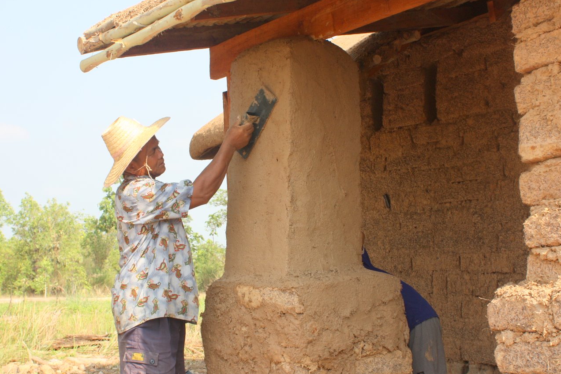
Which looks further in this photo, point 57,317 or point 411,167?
point 57,317

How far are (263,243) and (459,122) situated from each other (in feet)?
6.30

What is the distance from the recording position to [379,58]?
4.61 metres

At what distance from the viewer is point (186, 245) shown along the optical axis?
322cm

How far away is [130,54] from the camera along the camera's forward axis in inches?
146

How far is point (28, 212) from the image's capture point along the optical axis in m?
21.9

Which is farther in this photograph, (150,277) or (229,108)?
(229,108)

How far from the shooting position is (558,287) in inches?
88.7

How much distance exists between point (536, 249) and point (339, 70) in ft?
4.62

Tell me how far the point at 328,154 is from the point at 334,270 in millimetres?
559

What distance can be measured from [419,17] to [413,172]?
1.20 m

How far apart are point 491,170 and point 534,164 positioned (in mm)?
1826

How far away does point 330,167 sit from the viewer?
10.5 feet

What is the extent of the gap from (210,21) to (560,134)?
6.11 feet

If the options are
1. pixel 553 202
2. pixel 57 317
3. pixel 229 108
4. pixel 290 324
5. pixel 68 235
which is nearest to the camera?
pixel 553 202

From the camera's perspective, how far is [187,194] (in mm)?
3037

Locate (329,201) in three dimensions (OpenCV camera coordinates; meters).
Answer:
(0.23, 0.07, 3.15)

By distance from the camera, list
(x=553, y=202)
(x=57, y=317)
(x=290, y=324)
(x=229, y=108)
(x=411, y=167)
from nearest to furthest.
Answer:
(x=553, y=202) < (x=290, y=324) < (x=229, y=108) < (x=411, y=167) < (x=57, y=317)

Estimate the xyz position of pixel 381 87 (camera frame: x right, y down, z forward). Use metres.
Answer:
(0.73, -0.72, 4.82)

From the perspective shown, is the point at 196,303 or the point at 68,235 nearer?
the point at 196,303

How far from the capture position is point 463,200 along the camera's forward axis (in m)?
4.38

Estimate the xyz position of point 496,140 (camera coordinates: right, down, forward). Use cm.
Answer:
(137, -29, 422)

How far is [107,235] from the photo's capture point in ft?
72.4
